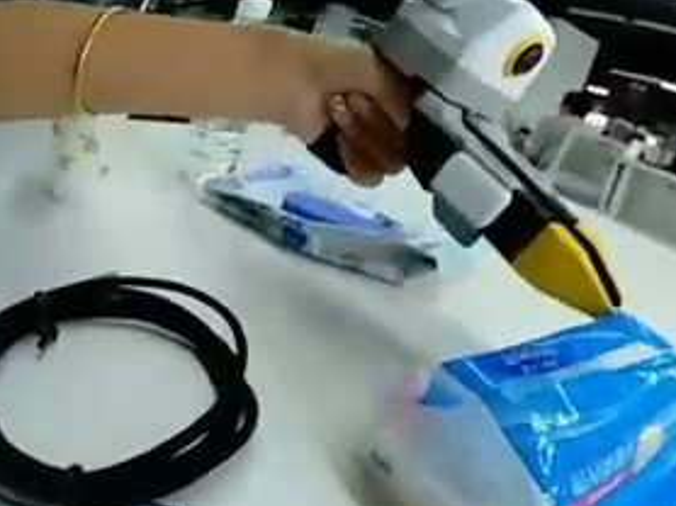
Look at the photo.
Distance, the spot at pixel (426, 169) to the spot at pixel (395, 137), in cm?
Approximately 3.8 centimetres.
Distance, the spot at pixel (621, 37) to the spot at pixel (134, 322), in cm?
Approximately 571.6 centimetres.
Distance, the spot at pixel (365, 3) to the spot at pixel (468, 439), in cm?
Approximately 580.5 centimetres.
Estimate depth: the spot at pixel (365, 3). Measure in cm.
Estimated at 524.6 centimetres.
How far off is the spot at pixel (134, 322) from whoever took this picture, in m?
0.240 metres, roughly.
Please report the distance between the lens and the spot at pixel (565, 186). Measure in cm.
I'd estimate 290.6 centimetres.
